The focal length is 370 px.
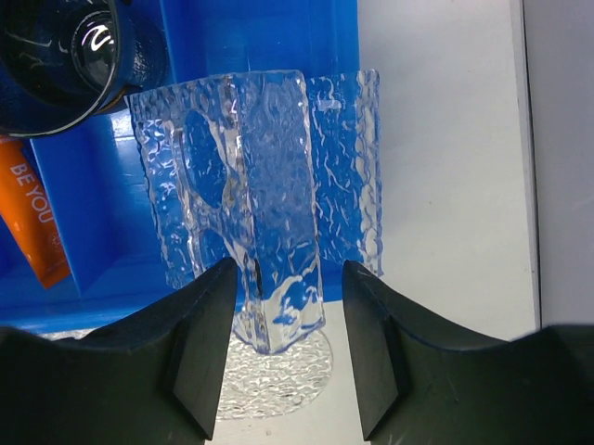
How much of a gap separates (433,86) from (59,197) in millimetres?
256

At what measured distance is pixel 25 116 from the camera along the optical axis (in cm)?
15.6

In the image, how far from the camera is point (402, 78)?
0.839 feet

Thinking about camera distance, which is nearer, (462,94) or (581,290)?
(462,94)

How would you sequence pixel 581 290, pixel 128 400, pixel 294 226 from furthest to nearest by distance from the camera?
pixel 581 290
pixel 294 226
pixel 128 400

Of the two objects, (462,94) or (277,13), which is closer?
(277,13)

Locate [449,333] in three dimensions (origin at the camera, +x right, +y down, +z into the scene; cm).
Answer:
(3.1, 2.3, 7.3)

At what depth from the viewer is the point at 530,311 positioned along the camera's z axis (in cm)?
32.7

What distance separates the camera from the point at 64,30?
0.190 m

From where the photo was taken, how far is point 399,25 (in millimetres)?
244

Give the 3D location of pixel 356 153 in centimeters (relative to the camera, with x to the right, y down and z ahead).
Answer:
(3.0, -3.2, 17.5)

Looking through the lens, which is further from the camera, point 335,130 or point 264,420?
point 264,420

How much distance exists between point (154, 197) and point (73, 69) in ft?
0.292

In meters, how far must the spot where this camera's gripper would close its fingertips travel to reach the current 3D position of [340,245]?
0.060

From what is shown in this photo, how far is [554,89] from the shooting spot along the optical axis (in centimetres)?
27.5

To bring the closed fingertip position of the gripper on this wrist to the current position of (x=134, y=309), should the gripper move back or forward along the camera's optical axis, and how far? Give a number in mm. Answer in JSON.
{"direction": "forward", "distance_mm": 57}

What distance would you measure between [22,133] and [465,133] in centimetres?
27.0

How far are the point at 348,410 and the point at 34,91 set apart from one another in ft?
1.151

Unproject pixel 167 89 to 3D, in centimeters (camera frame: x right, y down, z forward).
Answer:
(-4.7, -4.8, 13.4)

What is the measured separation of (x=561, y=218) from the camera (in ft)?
1.024

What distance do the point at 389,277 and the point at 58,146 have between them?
0.840 ft

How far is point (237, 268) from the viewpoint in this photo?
5.38 inches

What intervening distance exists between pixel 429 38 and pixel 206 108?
0.651ft

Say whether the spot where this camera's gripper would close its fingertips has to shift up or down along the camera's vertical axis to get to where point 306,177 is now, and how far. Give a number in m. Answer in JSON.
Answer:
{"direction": "up", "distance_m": 0.034}

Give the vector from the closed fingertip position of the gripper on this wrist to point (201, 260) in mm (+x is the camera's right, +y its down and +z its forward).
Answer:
(-37, -2, 7)

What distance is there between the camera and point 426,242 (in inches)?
11.74

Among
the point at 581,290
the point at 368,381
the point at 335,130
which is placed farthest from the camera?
the point at 581,290
